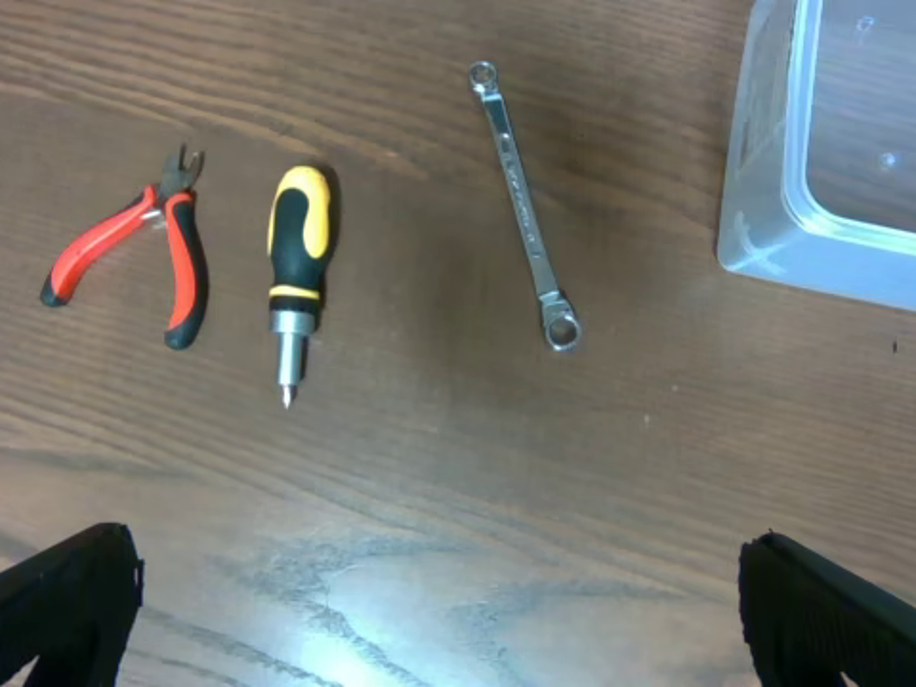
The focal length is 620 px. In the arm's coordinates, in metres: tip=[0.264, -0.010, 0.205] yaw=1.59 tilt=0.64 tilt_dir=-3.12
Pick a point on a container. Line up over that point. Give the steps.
Container: at (884, 207)
Going straight down, the gripper lands at: (437, 494)
Offset right in the picture ≈ 0.237 m
Offset up in the picture ≈ 0.150 m
Picture right, in the arm's axes = (cos(yaw), sin(yaw)) = (cos(1.59), sin(1.59)) = (-0.019, 1.000)
Picture up, in the arm's axes = (-sin(yaw), cos(yaw)) = (-1.000, -0.019)
Move = offset right × picture right + offset up × picture up = 0.237 × (-0.019, 1.000) + 0.150 × (-1.000, -0.019) = (-0.155, 0.234) m
Goal = tip + move = (0.264, -0.010) + (-0.155, 0.234) = (0.109, 0.224) m
Length of the move = √((-0.155)² + 0.234²) = 0.281 m
Lined up to begin with (within 0.02 m)? 0.281 ≥ 0.02, so no
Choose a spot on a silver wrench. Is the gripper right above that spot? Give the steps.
Silver wrench: at (562, 327)
Going straight down, the gripper lands at: (437, 494)
Offset right in the picture ≈ 0.063 m
Offset up in the picture ≈ 0.084 m
Picture right, in the arm's axes = (cos(yaw), sin(yaw)) = (cos(1.59), sin(1.59)) = (-0.019, 1.000)
Picture up, in the arm's axes = (-sin(yaw), cos(yaw)) = (-1.000, -0.019)
Move = offset right × picture right + offset up × picture up = 0.063 × (-0.019, 1.000) + 0.084 × (-1.000, -0.019) = (-0.085, 0.061) m
Goal = tip + move = (0.264, -0.010) + (-0.085, 0.061) = (0.179, 0.051) m
Length of the move = √((-0.085)² + 0.061²) = 0.105 m
Lined up (within 0.02 m)? 0.105 ≥ 0.02, so no
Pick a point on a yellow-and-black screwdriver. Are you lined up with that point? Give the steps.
Yellow-and-black screwdriver: at (298, 228)
Going straight down, the gripper lands at: (437, 494)
Offset right in the picture ≈ -0.070 m
Offset up in the picture ≈ 0.126 m
Picture right, in the arm's axes = (cos(yaw), sin(yaw)) = (cos(1.59), sin(1.59)) = (-0.019, 1.000)
Picture up, in the arm's axes = (-sin(yaw), cos(yaw)) = (-1.000, -0.019)
Move = offset right × picture right + offset up × picture up = -0.070 × (-0.019, 1.000) + 0.126 × (-1.000, -0.019) = (-0.125, -0.072) m
Goal = tip + move = (0.264, -0.010) + (-0.125, -0.072) = (0.139, -0.082) m
Length of the move = √((-0.125)² + (-0.072)²) = 0.144 m
Lined up (within 0.02 m)? 0.144 ≥ 0.02, so no
